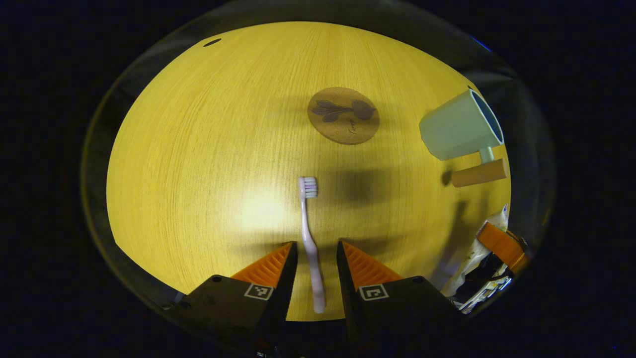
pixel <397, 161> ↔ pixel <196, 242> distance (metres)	0.253
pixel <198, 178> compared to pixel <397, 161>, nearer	pixel <198, 178>
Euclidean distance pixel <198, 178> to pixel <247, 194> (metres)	0.062
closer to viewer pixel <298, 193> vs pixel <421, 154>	pixel <298, 193>
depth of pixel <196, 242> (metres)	0.128
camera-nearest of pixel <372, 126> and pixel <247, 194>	pixel <247, 194>
